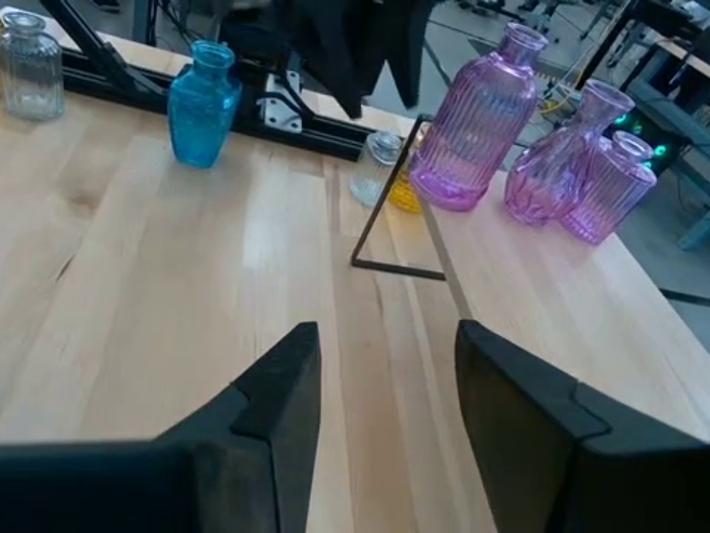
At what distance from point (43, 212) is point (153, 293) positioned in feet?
0.44

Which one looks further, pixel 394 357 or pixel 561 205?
pixel 394 357

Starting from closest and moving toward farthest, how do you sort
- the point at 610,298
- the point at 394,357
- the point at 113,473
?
the point at 113,473, the point at 610,298, the point at 394,357

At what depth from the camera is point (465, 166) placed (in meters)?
0.37

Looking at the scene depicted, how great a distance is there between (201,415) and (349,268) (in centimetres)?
45.1

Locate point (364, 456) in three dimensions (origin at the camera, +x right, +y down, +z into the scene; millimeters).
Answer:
(7, 145, 366)

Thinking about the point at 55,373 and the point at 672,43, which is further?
the point at 672,43

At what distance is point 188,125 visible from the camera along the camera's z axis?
0.51m

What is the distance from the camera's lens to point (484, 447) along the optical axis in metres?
0.09

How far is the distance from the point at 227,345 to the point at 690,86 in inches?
153.91

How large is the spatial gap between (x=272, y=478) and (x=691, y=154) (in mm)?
3898

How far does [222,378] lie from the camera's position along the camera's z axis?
371 millimetres

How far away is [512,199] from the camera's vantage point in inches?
15.91

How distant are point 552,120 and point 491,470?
4.06 meters

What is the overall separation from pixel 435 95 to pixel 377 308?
314.5cm

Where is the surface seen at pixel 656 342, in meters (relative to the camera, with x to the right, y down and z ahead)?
(0.215, 0.054, 0.350)

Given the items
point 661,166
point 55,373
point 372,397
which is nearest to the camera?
point 55,373

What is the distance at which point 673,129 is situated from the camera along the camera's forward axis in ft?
9.67

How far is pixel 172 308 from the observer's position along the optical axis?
1.311 feet

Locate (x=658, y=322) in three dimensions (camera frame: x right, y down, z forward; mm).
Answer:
(229, 42, 369)

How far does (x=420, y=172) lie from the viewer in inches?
15.50

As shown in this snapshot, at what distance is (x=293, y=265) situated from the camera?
0.49 metres

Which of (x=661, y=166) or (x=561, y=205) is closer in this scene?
(x=561, y=205)
